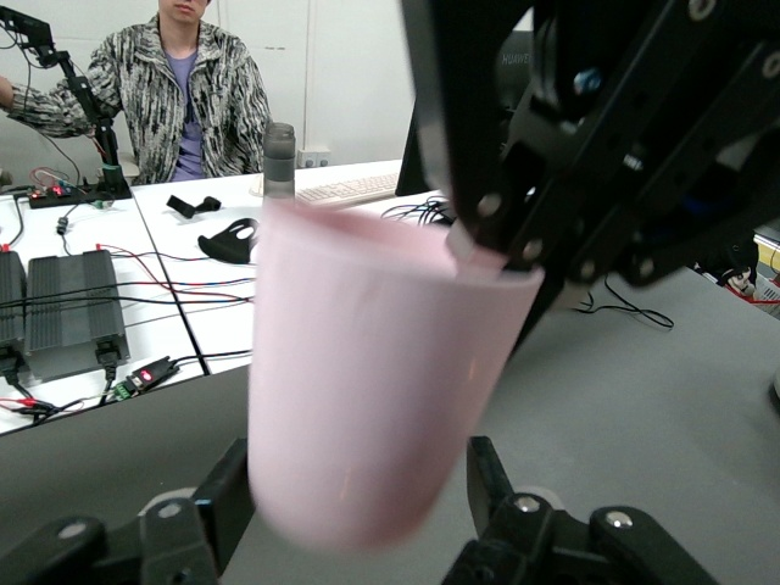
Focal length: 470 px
1. How much distance separates the camera from the cup at (383,341)? Report lengths in centimetres. Digits only.
9.8
2. Need to know how long the cup at (383,341) is before moving on. Report lengths in centimetres. Digits only.
9.1
3. narrower than 12 centimetres, the cup at (383,341)?
yes
